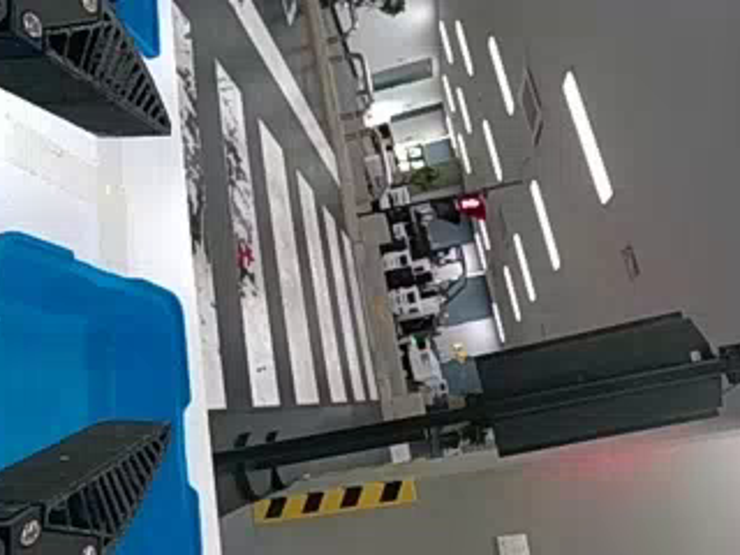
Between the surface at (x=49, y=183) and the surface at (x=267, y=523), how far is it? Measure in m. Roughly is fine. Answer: Looks like 2.28 m.
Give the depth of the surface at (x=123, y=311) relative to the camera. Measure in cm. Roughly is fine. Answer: It's about 50 cm away.
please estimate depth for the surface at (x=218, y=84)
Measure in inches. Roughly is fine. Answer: It's about 127 in away.
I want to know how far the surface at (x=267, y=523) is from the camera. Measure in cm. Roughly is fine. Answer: Looks like 237 cm.
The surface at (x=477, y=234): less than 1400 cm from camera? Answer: Yes.
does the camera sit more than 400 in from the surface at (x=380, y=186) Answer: No.
